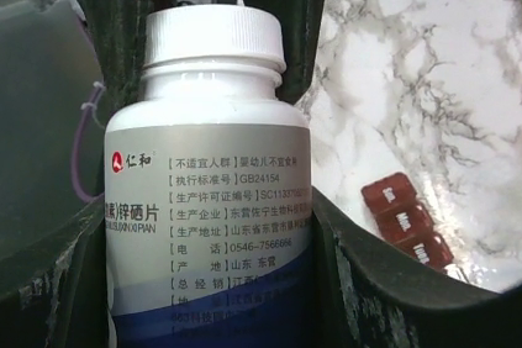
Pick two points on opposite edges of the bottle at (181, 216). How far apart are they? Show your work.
Actual size ≈ 4.6 cm
Endpoints: (105, 218), (310, 213)
Size in the image = √((310 - 105)² + (218 - 213)²) = 205 px
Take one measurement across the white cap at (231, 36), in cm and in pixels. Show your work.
Actual size ≈ 3.1 cm
Endpoints: (146, 35), (281, 38)
Size in the image = √((281 - 146)² + (38 - 35)²) = 135 px
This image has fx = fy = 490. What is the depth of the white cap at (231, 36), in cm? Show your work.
Depth = focal length × actual size / size in the image = 490 × 3.1 / 135 = 11.3 cm
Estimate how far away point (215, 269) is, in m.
0.096
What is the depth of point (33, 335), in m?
0.076
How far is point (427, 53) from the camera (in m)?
0.490
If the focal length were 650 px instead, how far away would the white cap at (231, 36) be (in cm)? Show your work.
Depth = focal length × actual size / size in the image = 650 × 3.1 / 135 = 14.9 cm
